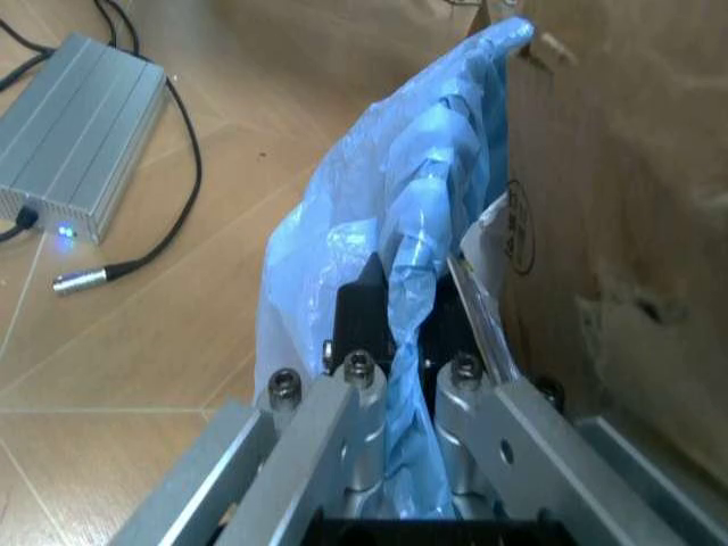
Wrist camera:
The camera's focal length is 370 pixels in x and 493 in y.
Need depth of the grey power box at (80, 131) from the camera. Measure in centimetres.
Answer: 48.4 cm
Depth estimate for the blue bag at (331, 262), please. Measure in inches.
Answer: 5.7 in
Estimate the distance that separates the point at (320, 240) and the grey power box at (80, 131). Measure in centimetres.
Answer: 50.0 cm
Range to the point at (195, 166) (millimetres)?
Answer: 575 mm
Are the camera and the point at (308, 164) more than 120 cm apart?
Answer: No
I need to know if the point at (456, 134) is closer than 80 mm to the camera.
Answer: No
